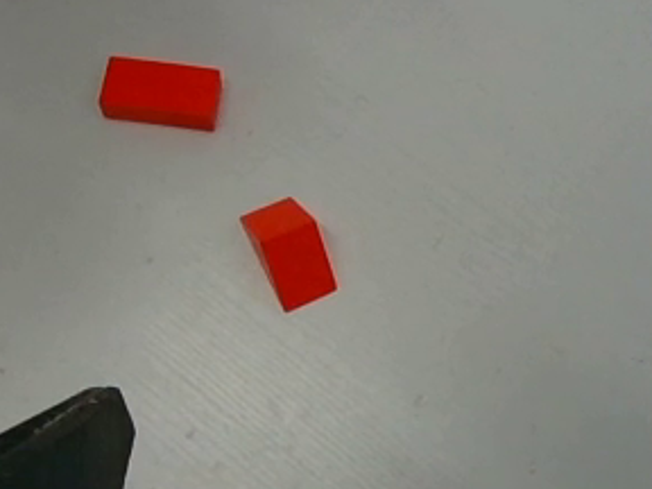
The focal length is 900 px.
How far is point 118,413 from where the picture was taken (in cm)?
15.0

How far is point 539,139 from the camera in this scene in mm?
412

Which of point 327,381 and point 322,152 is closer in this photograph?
point 327,381

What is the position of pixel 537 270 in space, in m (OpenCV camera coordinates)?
(0.093, 0.012, 0.387)

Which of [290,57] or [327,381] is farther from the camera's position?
[290,57]

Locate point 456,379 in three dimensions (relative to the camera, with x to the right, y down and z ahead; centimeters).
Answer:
(5.5, 5.6, 36.8)

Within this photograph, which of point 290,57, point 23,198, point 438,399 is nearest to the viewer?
point 438,399

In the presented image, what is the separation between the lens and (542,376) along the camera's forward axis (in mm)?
369

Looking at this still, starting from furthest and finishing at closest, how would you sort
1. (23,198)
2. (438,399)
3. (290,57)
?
(290,57)
(23,198)
(438,399)

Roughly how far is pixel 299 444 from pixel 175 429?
50 mm

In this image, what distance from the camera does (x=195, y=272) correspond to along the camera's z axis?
15.05 inches

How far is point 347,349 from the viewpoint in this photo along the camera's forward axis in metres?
0.37

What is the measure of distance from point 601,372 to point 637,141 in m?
0.12

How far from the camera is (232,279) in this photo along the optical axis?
382 millimetres

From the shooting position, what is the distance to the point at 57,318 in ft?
1.23

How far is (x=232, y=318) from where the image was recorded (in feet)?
1.23

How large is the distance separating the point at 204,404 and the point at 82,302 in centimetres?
6.7

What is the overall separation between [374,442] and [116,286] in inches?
4.94

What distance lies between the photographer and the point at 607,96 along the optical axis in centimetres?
42.2

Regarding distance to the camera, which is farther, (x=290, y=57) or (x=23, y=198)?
(x=290, y=57)

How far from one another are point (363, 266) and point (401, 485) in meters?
0.09

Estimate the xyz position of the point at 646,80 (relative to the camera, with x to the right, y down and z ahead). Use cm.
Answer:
(15.6, -7.9, 42.6)

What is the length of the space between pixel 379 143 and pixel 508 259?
0.08 m
